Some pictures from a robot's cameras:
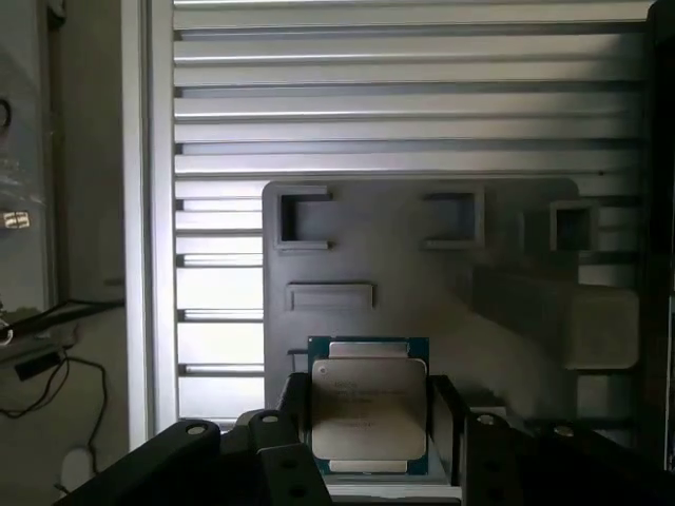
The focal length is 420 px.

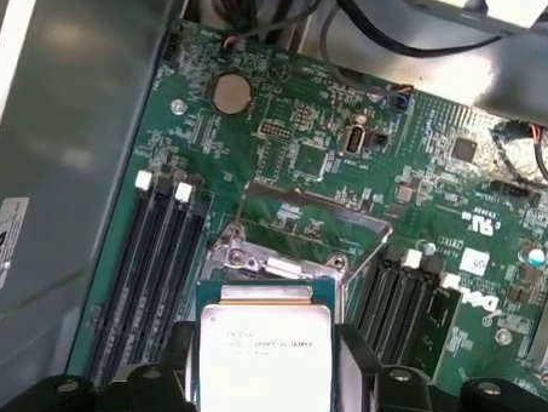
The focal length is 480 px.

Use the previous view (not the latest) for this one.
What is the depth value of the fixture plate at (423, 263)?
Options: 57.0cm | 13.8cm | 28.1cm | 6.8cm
28.1cm
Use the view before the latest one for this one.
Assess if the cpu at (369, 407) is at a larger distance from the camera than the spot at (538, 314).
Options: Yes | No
No
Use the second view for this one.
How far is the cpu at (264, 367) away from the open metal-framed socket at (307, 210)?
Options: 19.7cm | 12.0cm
12.0cm
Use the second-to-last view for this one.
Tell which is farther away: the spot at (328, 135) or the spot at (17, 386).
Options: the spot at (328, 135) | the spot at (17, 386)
the spot at (17, 386)
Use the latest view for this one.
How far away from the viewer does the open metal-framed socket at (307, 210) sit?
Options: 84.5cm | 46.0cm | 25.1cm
25.1cm
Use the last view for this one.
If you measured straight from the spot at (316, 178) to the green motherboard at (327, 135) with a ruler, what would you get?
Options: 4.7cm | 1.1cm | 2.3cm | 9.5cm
2.3cm
